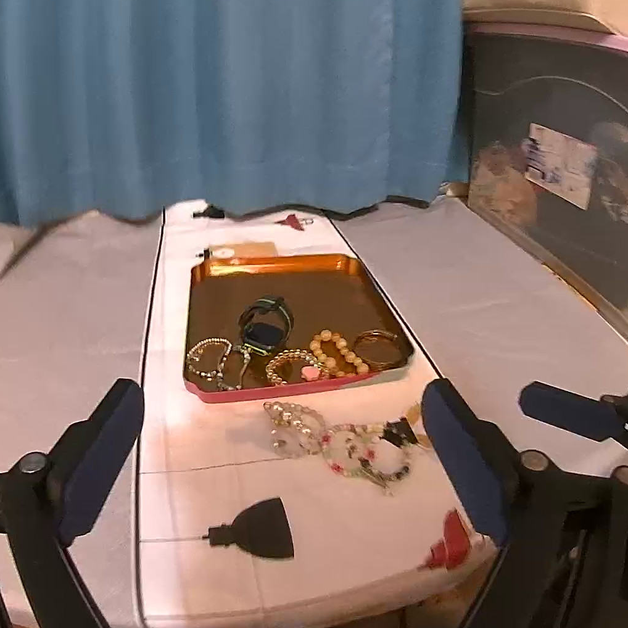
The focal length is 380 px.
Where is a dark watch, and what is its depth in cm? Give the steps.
Position in the image: (261, 335)
Opposite edges: (252, 303), (279, 349)
Span in the image = √((279 - 252)² + (349 - 303)²) = 53 px
Physical span ≈ 6.0 cm
Distance = focal length × physical span / span in the image = 380 × 6.0 / 53 = 43.0 cm
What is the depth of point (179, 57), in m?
0.583
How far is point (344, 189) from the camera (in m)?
0.681
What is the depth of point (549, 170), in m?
0.533
